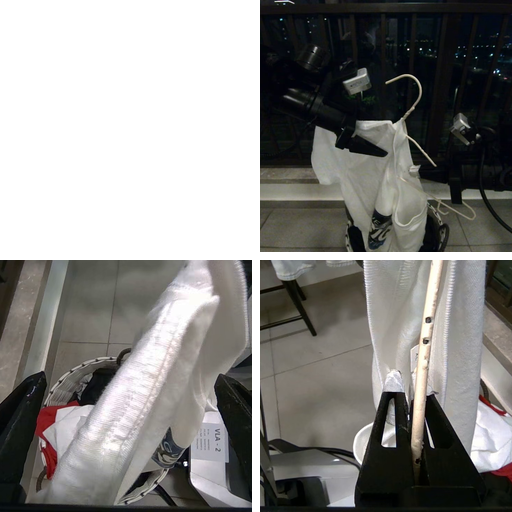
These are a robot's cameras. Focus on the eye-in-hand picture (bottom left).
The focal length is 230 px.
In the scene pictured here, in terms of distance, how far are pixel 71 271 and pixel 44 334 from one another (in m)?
0.42

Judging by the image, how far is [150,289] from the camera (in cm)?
110.8

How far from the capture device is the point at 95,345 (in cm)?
102.7

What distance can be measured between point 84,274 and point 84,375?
2.449 feet

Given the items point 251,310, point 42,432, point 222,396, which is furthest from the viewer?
point 251,310

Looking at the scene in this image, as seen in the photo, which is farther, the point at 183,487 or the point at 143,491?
the point at 183,487

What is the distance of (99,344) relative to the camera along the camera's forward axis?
102.7 centimetres

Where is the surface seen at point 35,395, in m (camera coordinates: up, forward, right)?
(-0.005, 0.107, -0.044)

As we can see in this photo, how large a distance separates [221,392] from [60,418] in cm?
45.7

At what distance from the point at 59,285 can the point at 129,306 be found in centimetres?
33.7

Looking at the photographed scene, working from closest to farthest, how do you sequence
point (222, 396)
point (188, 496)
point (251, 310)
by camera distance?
1. point (222, 396)
2. point (188, 496)
3. point (251, 310)

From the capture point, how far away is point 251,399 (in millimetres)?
102

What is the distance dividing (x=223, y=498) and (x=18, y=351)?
0.73m

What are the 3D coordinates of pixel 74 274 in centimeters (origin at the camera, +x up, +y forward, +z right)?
(57.7, 116.5, -26.8)

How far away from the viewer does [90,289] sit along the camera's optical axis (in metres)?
1.13

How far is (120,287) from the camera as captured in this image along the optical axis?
1121 mm

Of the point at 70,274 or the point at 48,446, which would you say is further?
the point at 70,274

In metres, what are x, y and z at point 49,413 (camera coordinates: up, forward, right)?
(-0.069, 0.546, -0.188)

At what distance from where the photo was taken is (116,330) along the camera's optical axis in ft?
3.43

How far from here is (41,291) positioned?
2.674ft

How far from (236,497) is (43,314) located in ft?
2.95

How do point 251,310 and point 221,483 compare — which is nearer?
point 221,483

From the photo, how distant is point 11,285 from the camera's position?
0.78 meters
